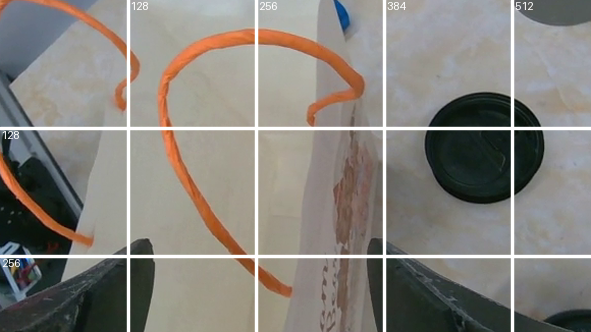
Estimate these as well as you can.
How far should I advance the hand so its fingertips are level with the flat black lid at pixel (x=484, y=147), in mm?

around 191 mm

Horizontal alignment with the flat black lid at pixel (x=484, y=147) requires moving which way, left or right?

right

